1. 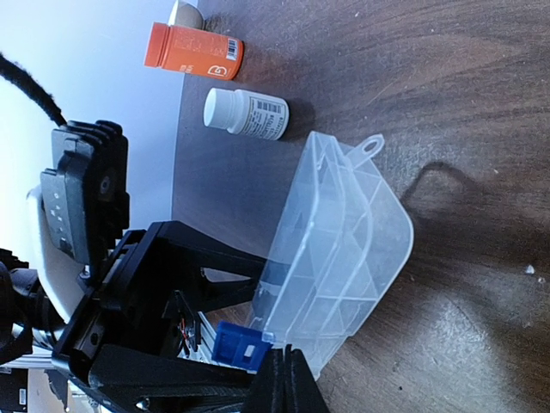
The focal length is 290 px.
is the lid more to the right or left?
left
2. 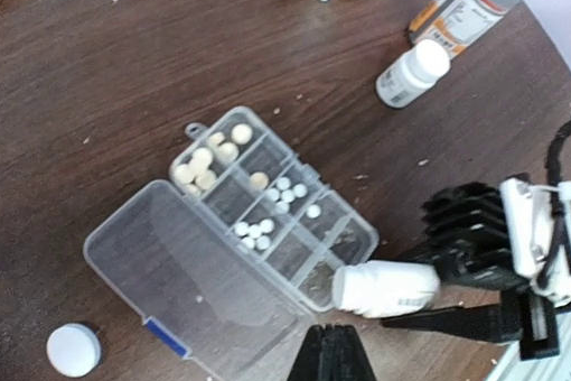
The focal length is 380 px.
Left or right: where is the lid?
left
